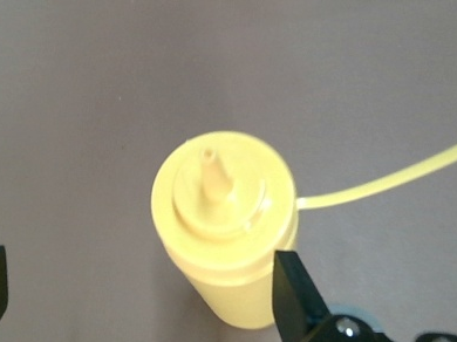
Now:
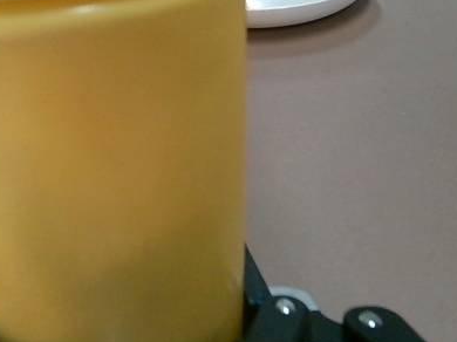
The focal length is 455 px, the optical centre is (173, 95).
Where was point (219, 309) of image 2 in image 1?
moved
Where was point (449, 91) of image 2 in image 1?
[431, 24]
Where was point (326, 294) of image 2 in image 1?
[357, 172]
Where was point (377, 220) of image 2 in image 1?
[383, 127]
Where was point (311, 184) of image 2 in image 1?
[344, 105]
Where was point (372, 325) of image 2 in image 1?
on the gripper
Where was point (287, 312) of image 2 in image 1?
on the gripper
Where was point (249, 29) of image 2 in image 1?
out of view
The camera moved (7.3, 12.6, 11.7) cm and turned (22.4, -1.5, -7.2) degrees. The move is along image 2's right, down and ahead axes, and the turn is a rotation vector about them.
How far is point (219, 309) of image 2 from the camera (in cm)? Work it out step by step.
Match in image 1: it moved, so can't triangulate
Depth by eye ≈ 10.4 cm
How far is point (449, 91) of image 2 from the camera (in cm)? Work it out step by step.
Match in image 1: (431, 24)
Lens distortion: small
Corrected for the turn = (431, 24) rotated by (-22.4, 1.5, 7.2) degrees = (451, 240)
Parallax in y = 240 − 91 = 149 px
Pixels from centre = 240 − 95 = 145 px
Depth = (focal length × move down − pixels from centre × move ahead) / parallax = (455 × 12.6 − 145 × 11.7) / 149 = (5733 − 1696.5) / 149 = 4036.5 / 149 = 27.1 cm
